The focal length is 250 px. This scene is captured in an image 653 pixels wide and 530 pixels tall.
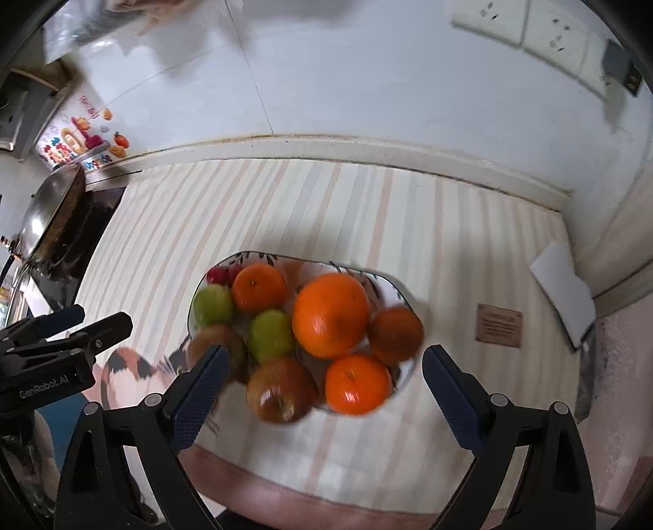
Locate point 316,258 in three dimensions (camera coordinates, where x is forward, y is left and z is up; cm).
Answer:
(33.4, 1.2, 2.4)

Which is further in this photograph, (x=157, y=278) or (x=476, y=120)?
(x=157, y=278)

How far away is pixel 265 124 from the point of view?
0.37 meters

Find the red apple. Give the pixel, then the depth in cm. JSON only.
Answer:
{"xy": [282, 389], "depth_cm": 19.2}

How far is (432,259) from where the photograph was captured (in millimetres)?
312

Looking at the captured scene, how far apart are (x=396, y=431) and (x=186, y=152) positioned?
2.055 ft

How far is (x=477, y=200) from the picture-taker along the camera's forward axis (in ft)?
1.11

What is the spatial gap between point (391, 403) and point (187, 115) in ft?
1.88

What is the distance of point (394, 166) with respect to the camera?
382 mm

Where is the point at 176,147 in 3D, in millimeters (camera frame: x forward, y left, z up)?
(449, 341, 297)

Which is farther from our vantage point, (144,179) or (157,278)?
(144,179)

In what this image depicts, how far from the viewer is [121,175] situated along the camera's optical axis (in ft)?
1.76

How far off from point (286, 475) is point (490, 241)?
0.41 m

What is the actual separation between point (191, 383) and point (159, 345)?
31.3 cm

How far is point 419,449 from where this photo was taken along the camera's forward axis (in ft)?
0.73

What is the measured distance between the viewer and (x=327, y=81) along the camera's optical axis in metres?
0.27

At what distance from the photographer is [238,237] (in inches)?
14.44

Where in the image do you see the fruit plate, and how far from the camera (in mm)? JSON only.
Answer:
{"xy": [398, 292], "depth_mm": 271}

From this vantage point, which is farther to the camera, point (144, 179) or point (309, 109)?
point (144, 179)
